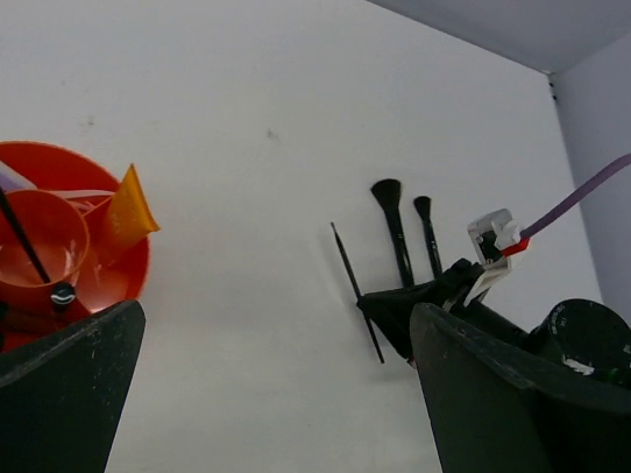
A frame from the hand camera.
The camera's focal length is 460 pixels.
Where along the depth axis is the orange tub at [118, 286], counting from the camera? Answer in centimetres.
Depth: 35.8 cm.

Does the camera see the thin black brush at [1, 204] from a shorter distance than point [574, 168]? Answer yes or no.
yes

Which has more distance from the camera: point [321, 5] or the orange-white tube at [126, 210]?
Probably point [321, 5].

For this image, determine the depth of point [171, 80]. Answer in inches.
I'd say 18.5 in.

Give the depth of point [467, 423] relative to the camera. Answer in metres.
Approximately 0.102 m.

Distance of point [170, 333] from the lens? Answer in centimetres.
Looks like 39.7 cm.

